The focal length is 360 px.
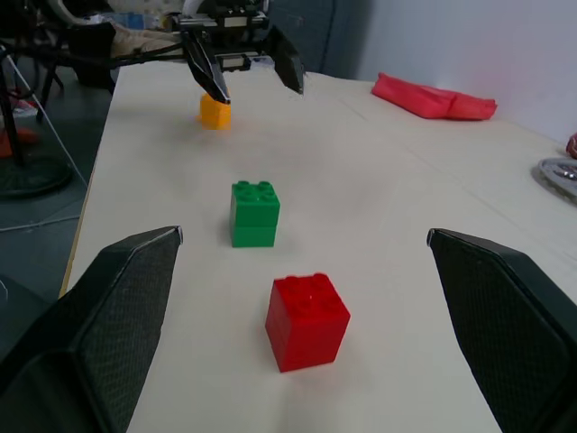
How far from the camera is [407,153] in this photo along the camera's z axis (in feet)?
1.570

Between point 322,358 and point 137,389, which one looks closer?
point 137,389

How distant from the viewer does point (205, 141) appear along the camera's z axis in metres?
0.398

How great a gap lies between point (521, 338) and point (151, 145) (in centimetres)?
36.3

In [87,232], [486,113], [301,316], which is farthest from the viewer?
[486,113]

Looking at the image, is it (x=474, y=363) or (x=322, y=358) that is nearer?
(x=474, y=363)

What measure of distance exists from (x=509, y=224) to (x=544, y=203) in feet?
0.327

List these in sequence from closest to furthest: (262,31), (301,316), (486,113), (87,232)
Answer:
(301,316) < (87,232) < (262,31) < (486,113)

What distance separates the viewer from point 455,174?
0.444 metres

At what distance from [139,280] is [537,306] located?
0.075 m

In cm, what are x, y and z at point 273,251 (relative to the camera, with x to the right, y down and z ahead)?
(-0.7, 2.5, 25.6)

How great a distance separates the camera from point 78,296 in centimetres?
6.1

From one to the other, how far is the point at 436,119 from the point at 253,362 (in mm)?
662

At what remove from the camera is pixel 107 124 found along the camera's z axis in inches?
15.51

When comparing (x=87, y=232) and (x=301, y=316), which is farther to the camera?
(x=87, y=232)

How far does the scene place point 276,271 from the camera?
0.785 ft

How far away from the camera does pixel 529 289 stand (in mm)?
64

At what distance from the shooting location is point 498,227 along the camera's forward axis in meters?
0.340

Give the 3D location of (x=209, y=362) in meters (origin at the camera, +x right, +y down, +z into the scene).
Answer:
(-0.036, 0.072, 0.175)

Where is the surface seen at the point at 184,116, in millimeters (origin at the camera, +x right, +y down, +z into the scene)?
(-127, -126, 454)

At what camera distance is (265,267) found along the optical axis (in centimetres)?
24.0

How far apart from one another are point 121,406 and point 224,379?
11.4 cm

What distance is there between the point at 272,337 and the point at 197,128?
1.026 ft
